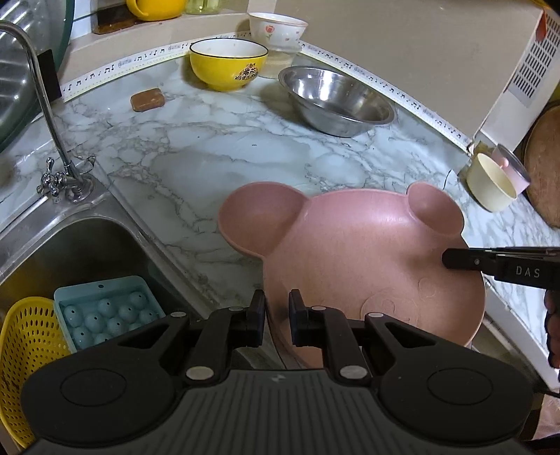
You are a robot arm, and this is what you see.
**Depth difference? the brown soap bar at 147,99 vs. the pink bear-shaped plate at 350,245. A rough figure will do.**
~5 inches

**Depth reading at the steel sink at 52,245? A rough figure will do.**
~9 inches

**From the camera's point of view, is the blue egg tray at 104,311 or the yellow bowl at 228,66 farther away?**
the yellow bowl

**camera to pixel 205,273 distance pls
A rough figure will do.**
~9 inches

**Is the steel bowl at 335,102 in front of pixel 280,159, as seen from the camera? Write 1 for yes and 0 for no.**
0

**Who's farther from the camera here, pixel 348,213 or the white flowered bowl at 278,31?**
the white flowered bowl at 278,31

